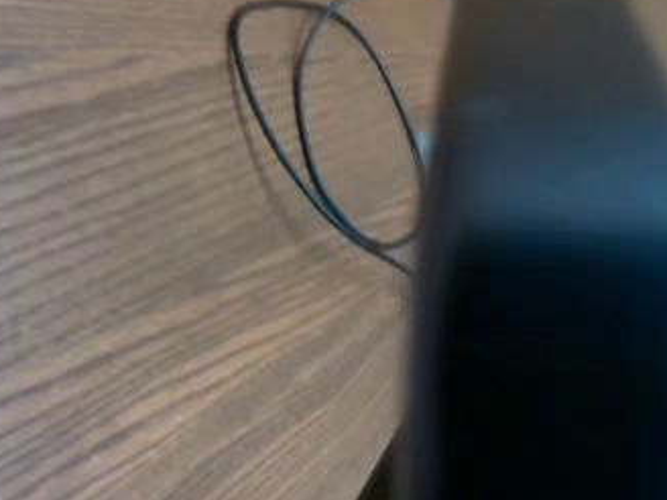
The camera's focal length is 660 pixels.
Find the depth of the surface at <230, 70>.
From the lens, the surface at <230, 70> is about 40.4 centimeters away.
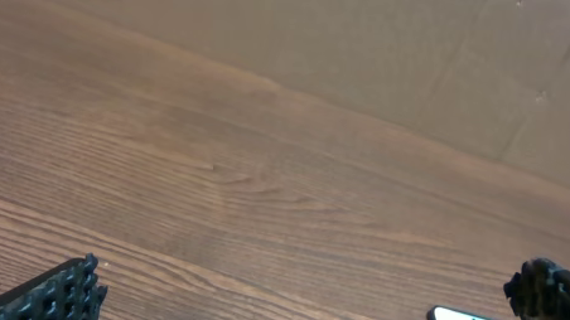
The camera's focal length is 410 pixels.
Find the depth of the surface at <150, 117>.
From the lens, the surface at <150, 117> is about 43.8 centimeters away.
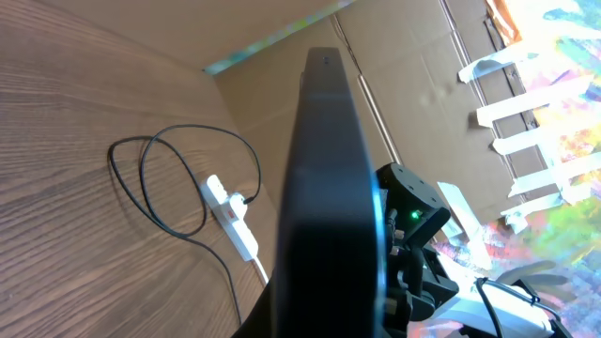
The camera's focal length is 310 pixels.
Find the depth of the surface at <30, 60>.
From the lens, the surface at <30, 60> is about 38.2 centimeters away.
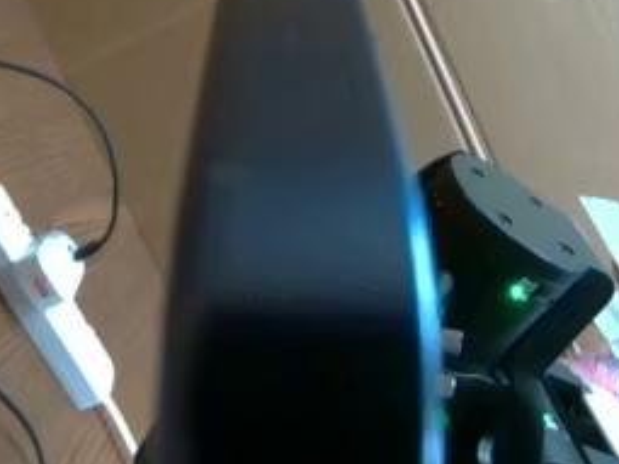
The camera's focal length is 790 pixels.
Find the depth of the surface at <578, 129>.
From the lens, the surface at <578, 129> is about 99.1 centimeters away.
